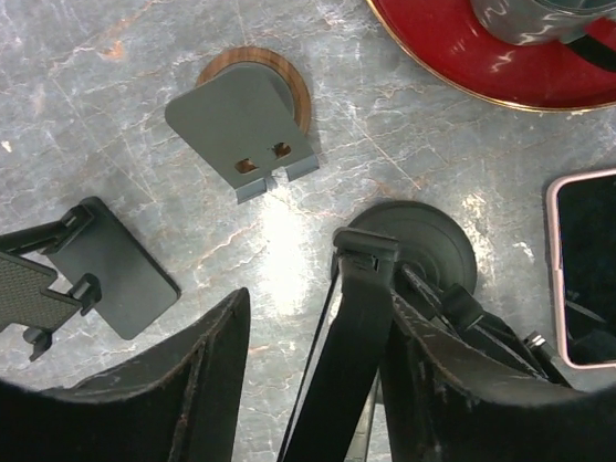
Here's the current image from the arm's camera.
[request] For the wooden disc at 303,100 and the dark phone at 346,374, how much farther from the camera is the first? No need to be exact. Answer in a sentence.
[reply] Subtracting the depth of the dark phone at 346,374 from that of the wooden disc at 303,100 gives 9 inches.
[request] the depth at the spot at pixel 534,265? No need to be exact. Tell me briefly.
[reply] The depth of the spot at pixel 534,265 is 13 inches.
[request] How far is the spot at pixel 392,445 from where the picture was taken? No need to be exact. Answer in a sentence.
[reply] In camera coordinates, the spot at pixel 392,445 has a depth of 4 inches.
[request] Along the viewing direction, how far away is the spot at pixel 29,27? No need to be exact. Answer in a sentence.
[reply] From the lens, the spot at pixel 29,27 is about 14 inches away.
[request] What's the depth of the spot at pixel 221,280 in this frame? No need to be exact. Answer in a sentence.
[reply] In this image, the depth of the spot at pixel 221,280 is roughly 14 inches.
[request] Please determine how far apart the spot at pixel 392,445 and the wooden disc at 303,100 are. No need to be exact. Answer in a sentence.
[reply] The estimated distance from the wooden disc at 303,100 to the spot at pixel 392,445 is 10 inches.
